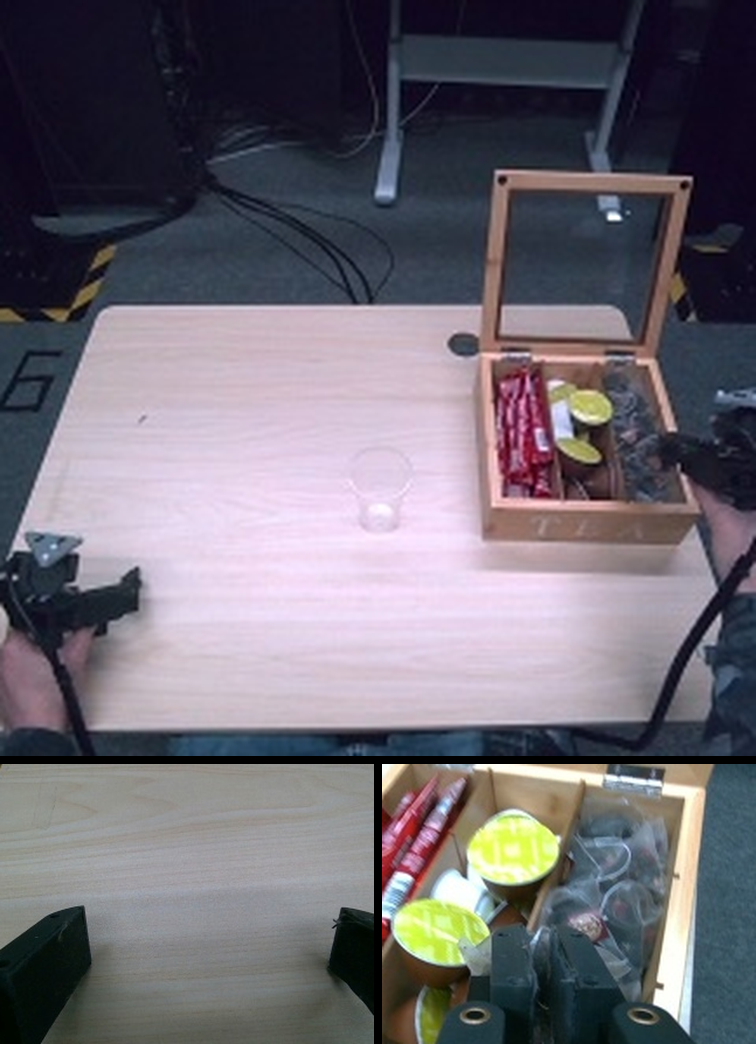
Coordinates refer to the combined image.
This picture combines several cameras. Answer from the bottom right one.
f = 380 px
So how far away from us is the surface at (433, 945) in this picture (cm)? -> It's roughly 18.1 centimetres from the lens.
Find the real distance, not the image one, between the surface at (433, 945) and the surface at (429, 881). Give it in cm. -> The distance is about 5.9 centimetres.
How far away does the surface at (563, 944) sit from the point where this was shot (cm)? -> The surface at (563, 944) sits about 9.6 centimetres away.
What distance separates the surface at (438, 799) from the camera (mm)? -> I'd say 265 millimetres.
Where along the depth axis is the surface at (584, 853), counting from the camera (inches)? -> Looks like 9.8 inches.
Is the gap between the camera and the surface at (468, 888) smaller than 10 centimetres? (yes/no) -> No.
